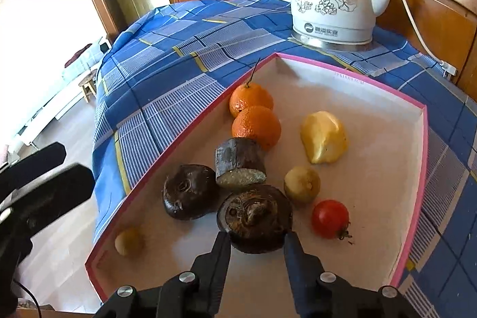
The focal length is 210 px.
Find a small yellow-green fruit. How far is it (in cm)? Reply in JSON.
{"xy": [302, 184], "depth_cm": 13.6}
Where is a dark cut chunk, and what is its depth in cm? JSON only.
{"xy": [240, 163], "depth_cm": 13.6}
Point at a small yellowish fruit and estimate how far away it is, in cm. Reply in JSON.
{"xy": [129, 242], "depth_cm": 13.3}
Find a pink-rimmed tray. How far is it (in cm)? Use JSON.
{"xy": [424, 162], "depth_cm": 12.7}
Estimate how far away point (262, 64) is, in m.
0.21
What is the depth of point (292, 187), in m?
0.14
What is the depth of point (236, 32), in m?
0.33
